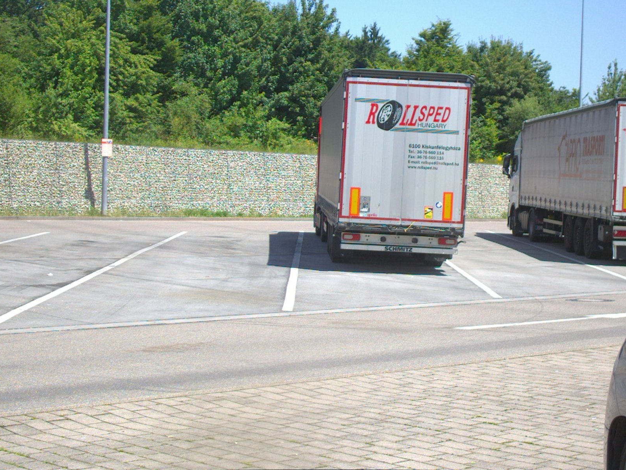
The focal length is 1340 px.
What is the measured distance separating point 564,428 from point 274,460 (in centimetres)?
231

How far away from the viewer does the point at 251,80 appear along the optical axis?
57.3 meters

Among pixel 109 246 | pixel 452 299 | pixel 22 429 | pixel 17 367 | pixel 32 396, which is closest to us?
pixel 22 429

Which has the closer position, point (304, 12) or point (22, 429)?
point (22, 429)

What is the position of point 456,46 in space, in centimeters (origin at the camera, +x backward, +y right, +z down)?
(-7005, 752, -977)

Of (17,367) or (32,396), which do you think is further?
(17,367)

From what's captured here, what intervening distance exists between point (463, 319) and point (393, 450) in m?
10.3

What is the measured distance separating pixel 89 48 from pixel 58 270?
2855 cm

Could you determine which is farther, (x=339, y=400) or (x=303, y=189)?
(x=303, y=189)

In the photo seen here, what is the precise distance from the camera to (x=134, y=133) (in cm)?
5203

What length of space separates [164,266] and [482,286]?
6077 mm

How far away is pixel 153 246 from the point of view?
106 feet

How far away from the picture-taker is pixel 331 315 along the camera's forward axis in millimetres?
18678

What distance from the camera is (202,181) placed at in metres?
51.7

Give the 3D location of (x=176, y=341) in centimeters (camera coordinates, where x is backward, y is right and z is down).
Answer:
(-1466, -149, 115)

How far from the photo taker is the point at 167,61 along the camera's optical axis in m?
53.5

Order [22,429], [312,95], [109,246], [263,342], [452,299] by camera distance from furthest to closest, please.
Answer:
1. [312,95]
2. [109,246]
3. [452,299]
4. [263,342]
5. [22,429]

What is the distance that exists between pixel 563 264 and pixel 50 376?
72.6 ft

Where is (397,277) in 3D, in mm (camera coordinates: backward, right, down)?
(-26031, 1641, 825)

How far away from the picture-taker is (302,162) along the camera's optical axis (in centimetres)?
5568

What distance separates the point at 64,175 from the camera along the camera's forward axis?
47340mm

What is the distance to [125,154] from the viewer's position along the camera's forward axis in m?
49.3

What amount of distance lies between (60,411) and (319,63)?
168 ft
